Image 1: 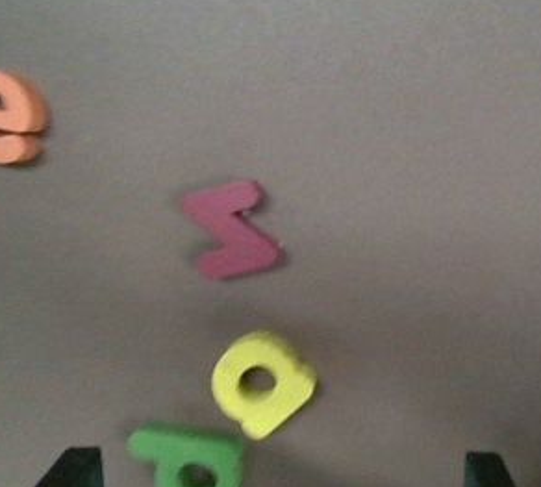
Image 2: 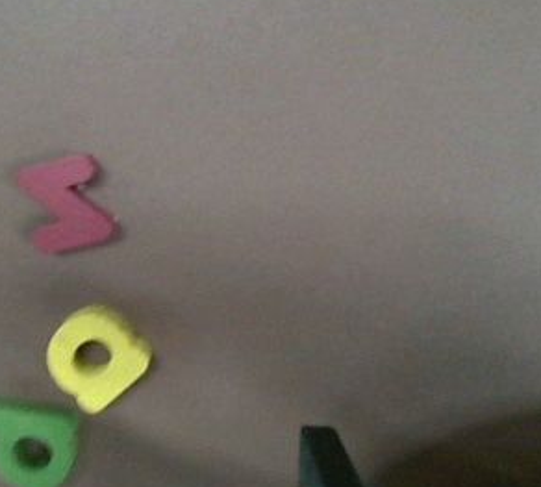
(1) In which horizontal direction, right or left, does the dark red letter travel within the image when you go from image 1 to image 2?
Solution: Left
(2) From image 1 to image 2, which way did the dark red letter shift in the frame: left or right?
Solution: Left
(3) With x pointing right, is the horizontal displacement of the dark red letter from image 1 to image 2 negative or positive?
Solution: Negative
